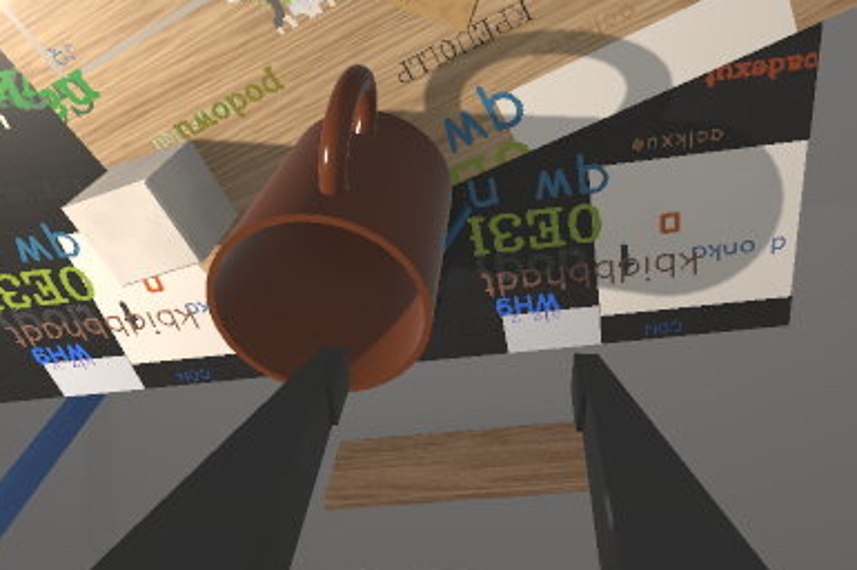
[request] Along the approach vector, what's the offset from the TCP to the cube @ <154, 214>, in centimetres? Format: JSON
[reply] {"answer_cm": 10.7}
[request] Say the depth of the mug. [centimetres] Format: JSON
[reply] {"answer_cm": 31.9}
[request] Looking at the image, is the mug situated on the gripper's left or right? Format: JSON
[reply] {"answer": "left"}
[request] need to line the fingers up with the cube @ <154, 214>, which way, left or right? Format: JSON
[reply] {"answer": "left"}
